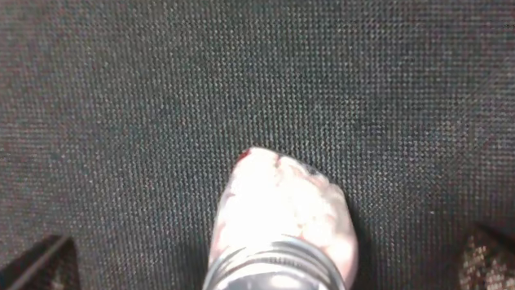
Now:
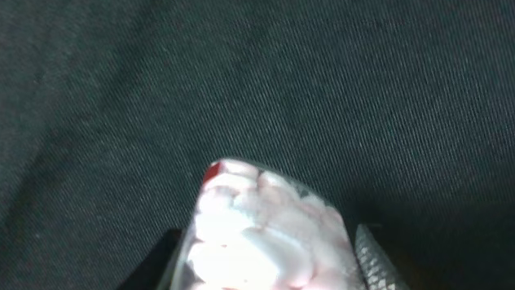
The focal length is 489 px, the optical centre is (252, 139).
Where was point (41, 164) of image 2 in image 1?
out of view
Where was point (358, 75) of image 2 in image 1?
out of view
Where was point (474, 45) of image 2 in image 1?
out of view
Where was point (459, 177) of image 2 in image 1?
out of view
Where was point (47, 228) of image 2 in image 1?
out of view
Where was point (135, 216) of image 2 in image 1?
out of view
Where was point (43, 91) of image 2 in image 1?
out of view
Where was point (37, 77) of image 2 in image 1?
out of view
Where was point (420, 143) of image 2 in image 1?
out of view
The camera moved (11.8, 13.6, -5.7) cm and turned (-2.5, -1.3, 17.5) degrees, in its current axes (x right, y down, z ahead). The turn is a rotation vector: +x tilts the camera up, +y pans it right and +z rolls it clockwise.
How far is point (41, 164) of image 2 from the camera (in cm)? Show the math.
Match in image 1: out of view, so can't triangulate
Depth by eye: about 28.3 cm
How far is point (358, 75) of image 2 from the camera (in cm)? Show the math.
Match in image 1: out of view, so can't triangulate
Depth by eye: about 26.7 cm
